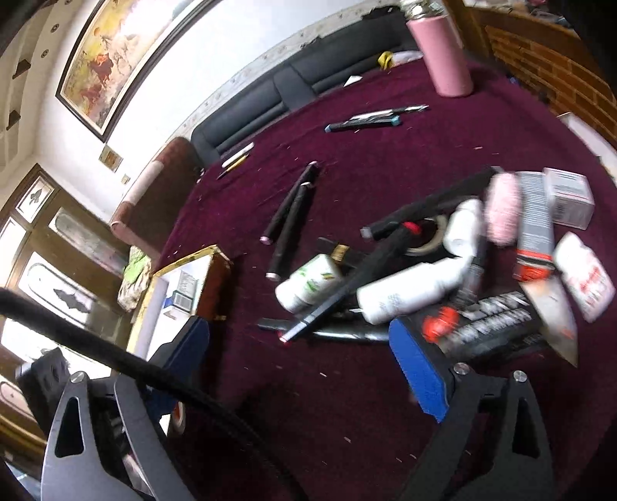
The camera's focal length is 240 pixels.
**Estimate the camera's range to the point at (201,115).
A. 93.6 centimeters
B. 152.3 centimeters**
B

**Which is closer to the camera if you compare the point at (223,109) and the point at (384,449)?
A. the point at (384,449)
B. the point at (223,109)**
A

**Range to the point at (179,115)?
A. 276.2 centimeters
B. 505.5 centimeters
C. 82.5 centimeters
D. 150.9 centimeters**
D

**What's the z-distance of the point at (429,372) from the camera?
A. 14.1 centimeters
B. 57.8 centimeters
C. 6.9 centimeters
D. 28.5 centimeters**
C

